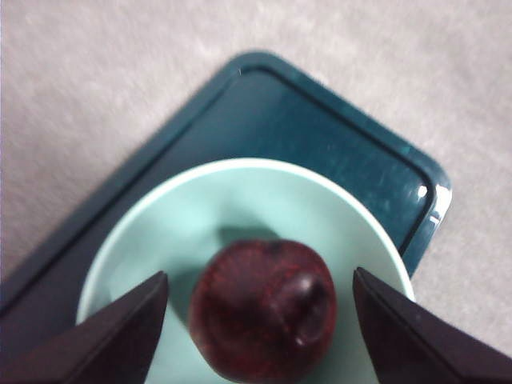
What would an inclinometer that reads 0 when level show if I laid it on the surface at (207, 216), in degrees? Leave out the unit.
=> 74
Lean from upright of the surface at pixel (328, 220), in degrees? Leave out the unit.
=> 21
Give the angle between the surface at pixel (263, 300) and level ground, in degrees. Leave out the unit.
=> 18
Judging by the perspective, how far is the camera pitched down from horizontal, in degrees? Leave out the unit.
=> 68
